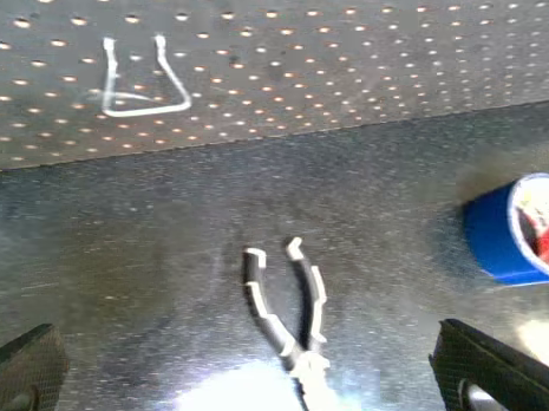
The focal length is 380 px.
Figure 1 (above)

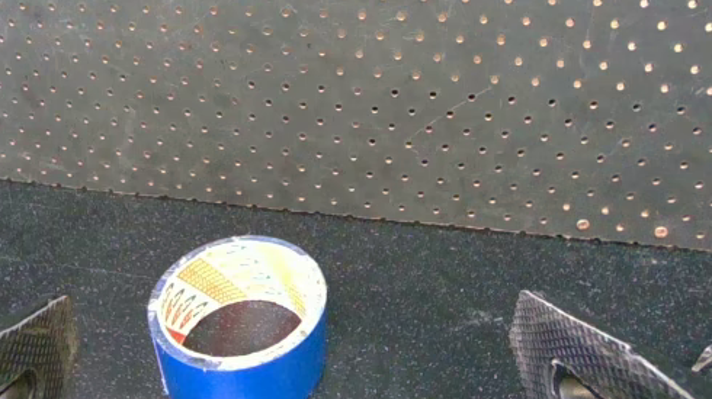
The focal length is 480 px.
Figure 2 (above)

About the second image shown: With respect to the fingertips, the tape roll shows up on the left side of the frame.
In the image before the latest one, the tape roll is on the right.
